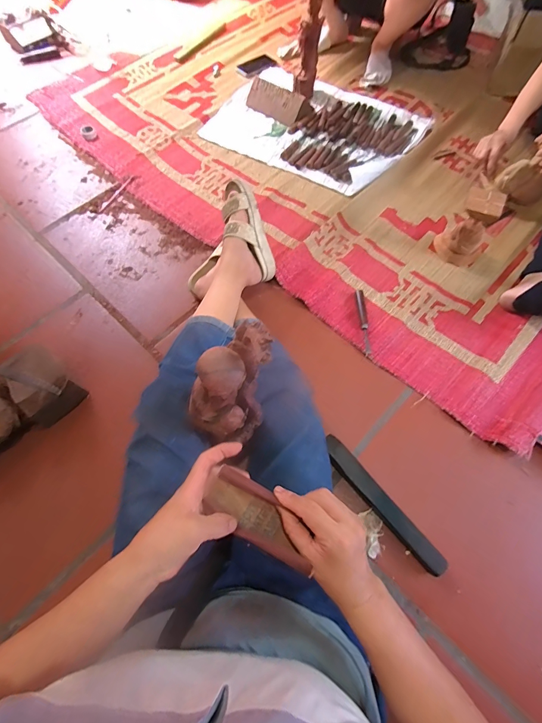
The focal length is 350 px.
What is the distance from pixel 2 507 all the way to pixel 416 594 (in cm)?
80.2

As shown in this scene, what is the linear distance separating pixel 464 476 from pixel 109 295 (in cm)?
92.0

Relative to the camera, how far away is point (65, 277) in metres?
0.910

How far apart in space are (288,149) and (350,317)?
0.632 meters

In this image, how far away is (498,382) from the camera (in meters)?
0.771

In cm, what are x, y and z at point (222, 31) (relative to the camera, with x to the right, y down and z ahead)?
(-20.1, -136.5, 143.3)

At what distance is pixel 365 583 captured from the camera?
0.342m

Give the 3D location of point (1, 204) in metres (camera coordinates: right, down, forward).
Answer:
(-0.795, -0.463, 1.021)

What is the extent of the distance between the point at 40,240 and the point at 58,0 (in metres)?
1.292

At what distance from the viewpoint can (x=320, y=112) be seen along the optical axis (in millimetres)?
1169

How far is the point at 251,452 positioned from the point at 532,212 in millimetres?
1075

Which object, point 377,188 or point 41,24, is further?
point 41,24

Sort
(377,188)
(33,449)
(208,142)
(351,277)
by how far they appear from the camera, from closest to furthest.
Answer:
(33,449) < (351,277) < (377,188) < (208,142)

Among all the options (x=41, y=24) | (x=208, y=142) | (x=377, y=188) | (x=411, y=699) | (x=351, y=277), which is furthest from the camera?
(x=41, y=24)

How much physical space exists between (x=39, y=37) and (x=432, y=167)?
1.521 m

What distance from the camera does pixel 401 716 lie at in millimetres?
294

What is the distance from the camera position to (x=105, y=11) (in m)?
1.454

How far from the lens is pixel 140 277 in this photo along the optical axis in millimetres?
917

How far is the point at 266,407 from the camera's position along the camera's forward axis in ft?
1.803

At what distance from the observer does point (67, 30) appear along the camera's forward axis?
1.350 m

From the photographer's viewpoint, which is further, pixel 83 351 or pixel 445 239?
pixel 445 239

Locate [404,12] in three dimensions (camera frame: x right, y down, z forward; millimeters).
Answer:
(399, -1046, 1036)

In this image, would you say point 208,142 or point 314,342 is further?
point 208,142
